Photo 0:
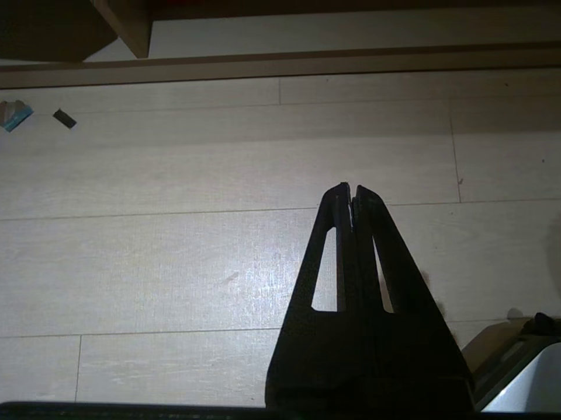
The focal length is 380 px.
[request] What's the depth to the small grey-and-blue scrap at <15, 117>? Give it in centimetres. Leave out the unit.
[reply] 74.6
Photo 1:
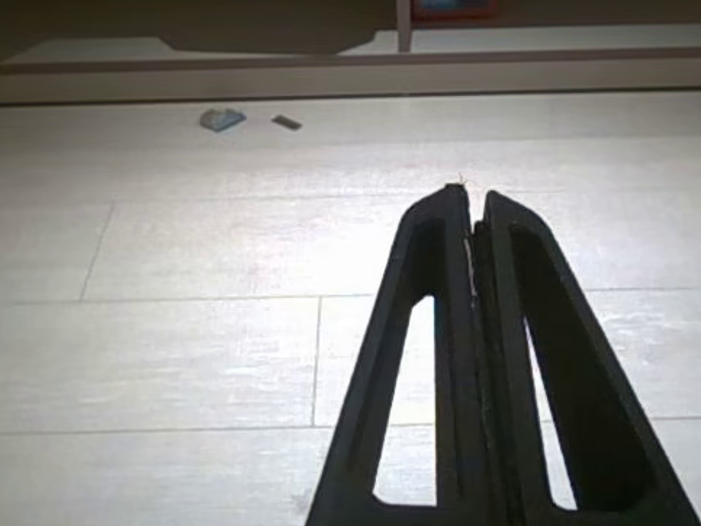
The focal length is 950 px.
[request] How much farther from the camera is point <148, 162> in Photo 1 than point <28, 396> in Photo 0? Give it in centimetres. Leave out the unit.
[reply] 71.2
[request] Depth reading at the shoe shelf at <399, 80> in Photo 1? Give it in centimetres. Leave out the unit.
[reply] 143.3
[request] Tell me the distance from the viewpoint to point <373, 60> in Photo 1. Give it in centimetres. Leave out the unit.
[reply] 141.1
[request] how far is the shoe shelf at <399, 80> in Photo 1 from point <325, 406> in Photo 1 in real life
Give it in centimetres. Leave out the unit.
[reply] 62.4
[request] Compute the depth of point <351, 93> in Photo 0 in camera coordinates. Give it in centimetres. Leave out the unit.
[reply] 68.5
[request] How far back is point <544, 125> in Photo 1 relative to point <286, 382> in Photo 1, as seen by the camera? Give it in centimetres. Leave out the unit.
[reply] 36.2
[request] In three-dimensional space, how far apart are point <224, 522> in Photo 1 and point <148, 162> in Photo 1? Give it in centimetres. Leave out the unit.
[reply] 62.3
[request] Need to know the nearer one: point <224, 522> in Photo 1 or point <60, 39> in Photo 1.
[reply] point <224, 522> in Photo 1
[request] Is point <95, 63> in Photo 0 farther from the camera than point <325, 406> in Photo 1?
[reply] no
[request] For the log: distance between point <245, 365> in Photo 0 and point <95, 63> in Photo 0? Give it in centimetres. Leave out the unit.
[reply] 55.7
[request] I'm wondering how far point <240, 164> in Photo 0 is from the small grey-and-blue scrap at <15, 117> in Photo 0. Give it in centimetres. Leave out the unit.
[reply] 43.0
